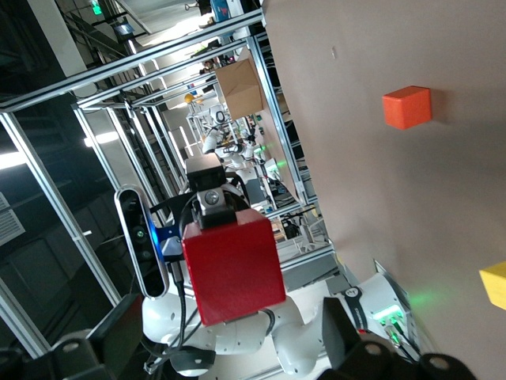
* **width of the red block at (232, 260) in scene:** 4.4 cm.
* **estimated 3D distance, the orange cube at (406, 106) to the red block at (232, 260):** 41.4 cm.
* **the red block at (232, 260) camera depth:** 15.0 cm.
